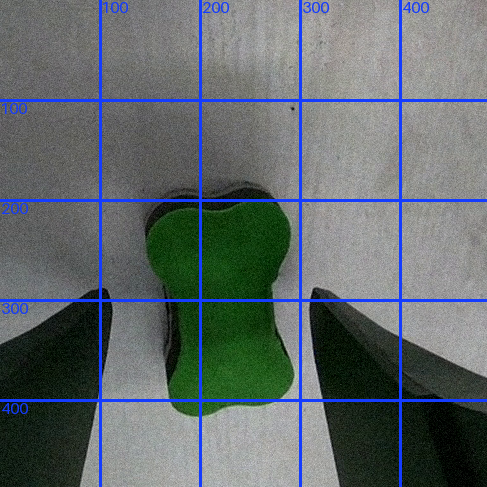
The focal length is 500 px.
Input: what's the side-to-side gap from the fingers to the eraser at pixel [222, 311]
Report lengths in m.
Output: 0.004 to the right
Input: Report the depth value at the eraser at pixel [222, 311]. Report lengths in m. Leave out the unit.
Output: 0.143
